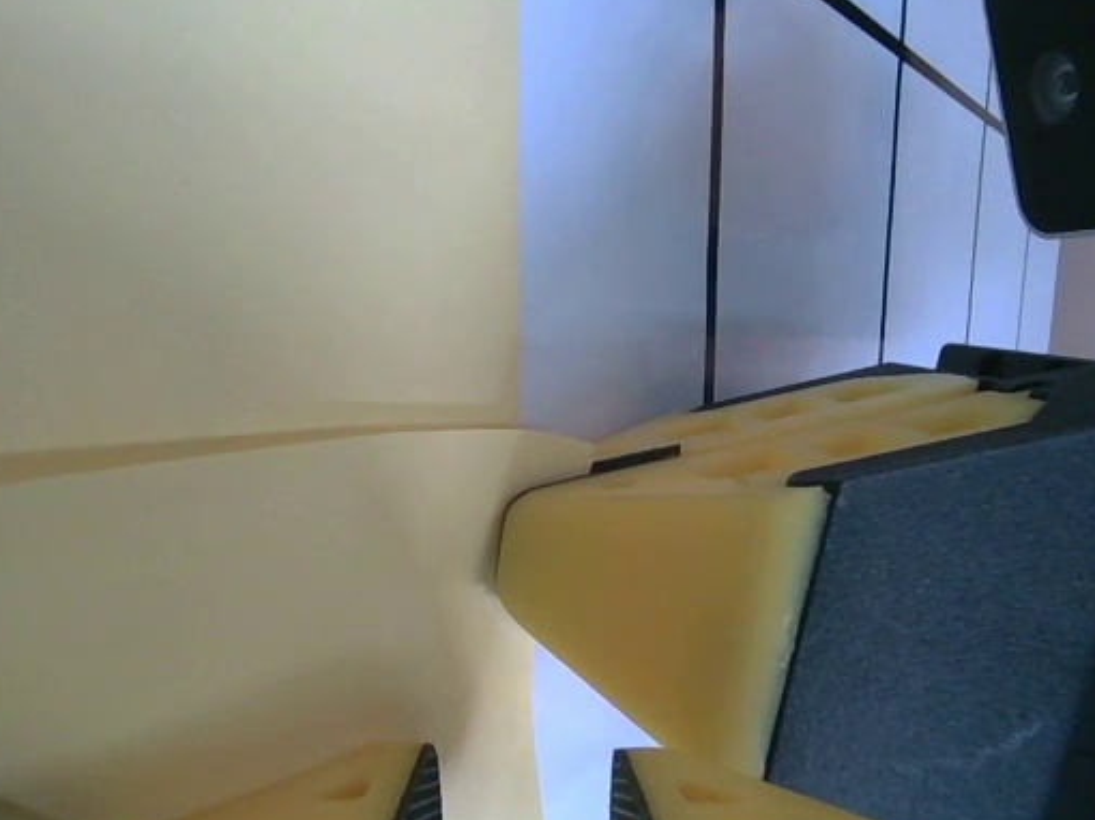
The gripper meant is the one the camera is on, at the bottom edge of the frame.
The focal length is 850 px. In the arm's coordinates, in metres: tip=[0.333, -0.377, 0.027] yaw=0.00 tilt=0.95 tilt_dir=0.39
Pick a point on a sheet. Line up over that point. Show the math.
Sheet: at (174, 277)
Going straight down, the gripper lands at: (421, 743)
Gap right in the picture ≈ -0.029 m
Gap up in the picture ≈ 0.054 m
Picture right, in the arm's axes = (cos(yaw), sin(yaw)) = (cos(0.00), sin(0.00)) = (1.000, 0.000)
Picture up, in the arm's axes = (-sin(yaw), cos(yaw)) = (0.000, 1.000)
Move = gap right × picture right + gap up × picture up = -0.029 × (1.000, 0.000) + 0.054 × (0.000, 1.000) = (-0.029, 0.054) m
Goal = tip + move = (0.333, -0.377) + (-0.029, 0.054) = (0.304, -0.323) m
Distance to move = √((-0.029)² + 0.054²) = 0.061 m
Lined up already (within 0.02 m)? 0.061 ≥ 0.02, so no
